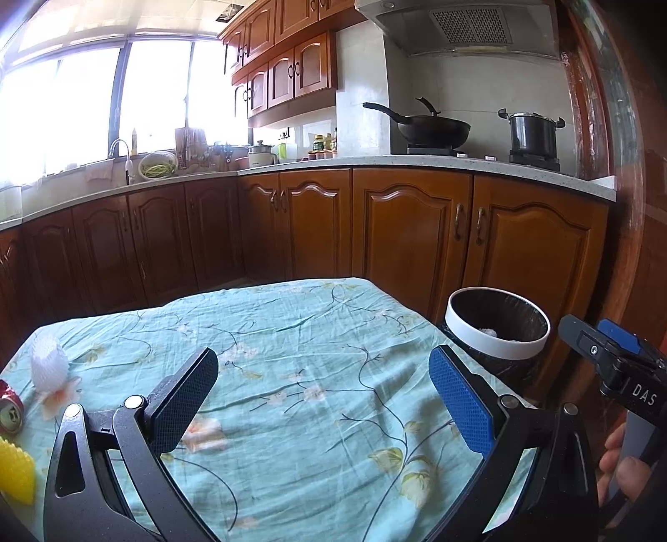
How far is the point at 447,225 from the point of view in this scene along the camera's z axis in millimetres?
717

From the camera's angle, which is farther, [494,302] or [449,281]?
[449,281]

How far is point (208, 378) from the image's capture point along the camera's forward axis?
3.71 inches

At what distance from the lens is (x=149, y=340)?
13.52 inches

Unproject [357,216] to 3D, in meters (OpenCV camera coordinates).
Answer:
(0.140, -0.219, 0.953)

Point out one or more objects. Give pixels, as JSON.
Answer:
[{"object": "white foam net", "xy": [49, 362]}, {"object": "crushed can", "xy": [9, 411]}]

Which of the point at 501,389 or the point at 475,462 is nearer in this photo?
the point at 475,462

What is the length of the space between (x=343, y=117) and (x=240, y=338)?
4.188 ft

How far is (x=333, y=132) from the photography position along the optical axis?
1.559 metres

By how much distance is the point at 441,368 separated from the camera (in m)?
0.096

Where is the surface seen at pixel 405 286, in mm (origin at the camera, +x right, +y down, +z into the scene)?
(305, 45, 890)

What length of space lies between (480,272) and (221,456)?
30.80 inches

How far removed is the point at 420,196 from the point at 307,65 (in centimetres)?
117.8

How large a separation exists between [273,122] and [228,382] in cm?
224.4

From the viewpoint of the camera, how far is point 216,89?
5.783 feet

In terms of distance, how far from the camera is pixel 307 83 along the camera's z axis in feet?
4.041

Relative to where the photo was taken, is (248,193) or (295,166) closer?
(295,166)

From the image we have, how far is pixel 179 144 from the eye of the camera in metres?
1.485
